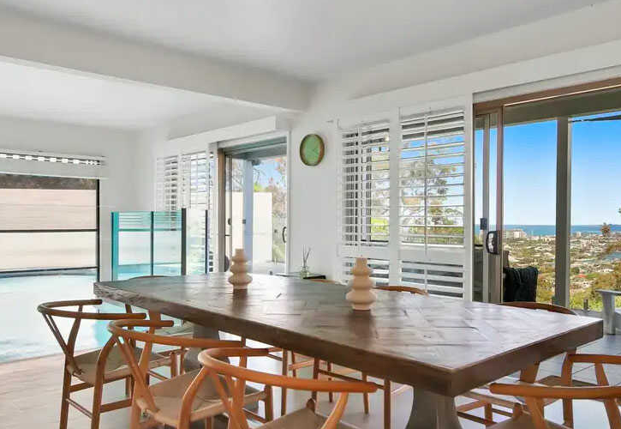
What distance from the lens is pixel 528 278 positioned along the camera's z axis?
5136 millimetres

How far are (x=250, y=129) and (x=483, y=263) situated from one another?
112 inches

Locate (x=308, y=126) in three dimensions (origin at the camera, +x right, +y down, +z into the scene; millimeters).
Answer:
(0, -806, 5184)

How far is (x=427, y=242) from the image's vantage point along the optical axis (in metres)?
4.05

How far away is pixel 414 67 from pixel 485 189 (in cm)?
113

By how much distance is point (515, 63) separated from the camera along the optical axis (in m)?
3.47

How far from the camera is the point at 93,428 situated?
240 centimetres

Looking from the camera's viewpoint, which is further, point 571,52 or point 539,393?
point 571,52

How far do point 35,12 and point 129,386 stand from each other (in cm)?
232

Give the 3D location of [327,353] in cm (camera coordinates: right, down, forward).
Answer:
(5, 41, 163)

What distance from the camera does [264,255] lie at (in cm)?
621

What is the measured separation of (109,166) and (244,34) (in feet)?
15.6

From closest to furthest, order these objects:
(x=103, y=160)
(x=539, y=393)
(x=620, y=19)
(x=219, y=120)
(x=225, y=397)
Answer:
(x=539, y=393) < (x=225, y=397) < (x=620, y=19) < (x=219, y=120) < (x=103, y=160)

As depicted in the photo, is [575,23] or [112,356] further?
[575,23]

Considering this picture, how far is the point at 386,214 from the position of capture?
4.38 metres

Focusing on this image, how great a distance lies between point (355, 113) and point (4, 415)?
318cm

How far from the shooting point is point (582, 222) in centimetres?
644

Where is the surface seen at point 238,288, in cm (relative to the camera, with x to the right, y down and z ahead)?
(-35, 38, 282)

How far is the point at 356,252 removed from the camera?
4.64m

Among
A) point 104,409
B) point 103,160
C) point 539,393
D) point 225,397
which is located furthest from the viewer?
point 103,160

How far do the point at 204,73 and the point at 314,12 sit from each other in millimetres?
1395

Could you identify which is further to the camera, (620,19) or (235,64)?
(235,64)

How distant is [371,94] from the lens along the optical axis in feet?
14.9
